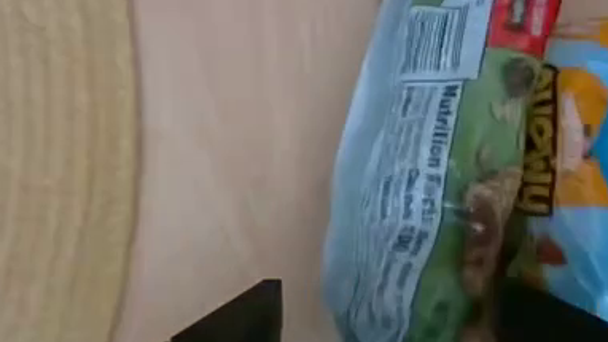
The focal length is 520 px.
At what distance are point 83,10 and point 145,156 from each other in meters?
0.043

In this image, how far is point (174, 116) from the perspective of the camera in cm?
14.4

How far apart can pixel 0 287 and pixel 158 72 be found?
0.070 m

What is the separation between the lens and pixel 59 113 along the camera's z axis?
0.460ft

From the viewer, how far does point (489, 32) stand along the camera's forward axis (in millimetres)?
110

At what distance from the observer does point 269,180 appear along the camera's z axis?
0.144 meters

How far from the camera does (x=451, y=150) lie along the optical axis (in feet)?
0.352

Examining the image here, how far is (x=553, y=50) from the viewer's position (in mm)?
115

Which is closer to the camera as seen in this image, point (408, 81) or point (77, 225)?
point (408, 81)

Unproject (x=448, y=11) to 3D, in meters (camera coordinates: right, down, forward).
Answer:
(0.032, -0.035, 0.115)

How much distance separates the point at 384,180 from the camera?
0.114m

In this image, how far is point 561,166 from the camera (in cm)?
10.9

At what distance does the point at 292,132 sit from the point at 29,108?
70mm

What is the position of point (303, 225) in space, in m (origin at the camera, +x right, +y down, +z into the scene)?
(0.000, 0.015, 0.143)

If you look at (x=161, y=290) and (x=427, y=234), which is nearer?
(x=427, y=234)

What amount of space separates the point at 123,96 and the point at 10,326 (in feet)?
0.220

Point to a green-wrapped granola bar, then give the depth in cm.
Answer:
(424,193), 10.8 cm
